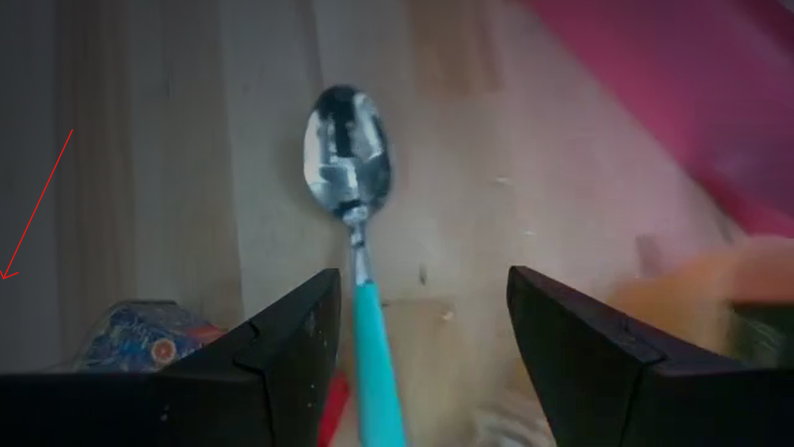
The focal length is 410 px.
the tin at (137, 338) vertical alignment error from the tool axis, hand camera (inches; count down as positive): 0.9
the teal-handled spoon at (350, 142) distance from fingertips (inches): 3.3
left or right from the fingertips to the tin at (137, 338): left
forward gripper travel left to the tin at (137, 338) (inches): 0.4
